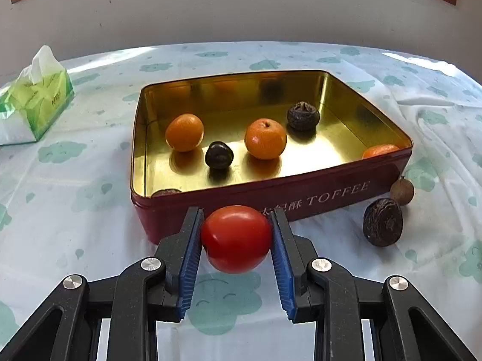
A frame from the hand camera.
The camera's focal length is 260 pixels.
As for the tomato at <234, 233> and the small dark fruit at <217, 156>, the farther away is the small dark fruit.
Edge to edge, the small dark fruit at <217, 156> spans 2.4 centimetres.
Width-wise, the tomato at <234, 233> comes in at 2.9 centimetres.
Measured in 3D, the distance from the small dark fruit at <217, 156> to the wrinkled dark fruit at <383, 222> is 14.7 centimetres.
